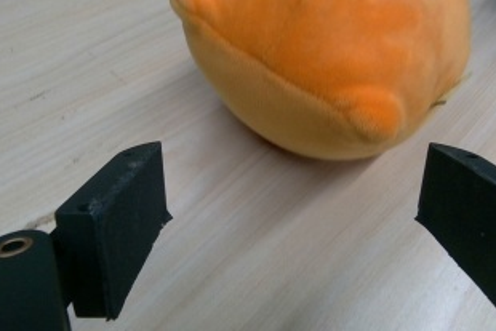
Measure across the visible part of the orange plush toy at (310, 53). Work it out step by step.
Actual size ≈ 12.1 cm
Opposite edges: (192, 53), (468, 53)
Size in the image = 468 - 192 = 276 px
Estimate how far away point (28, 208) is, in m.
0.165
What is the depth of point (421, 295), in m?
0.152
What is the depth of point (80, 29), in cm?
25.2
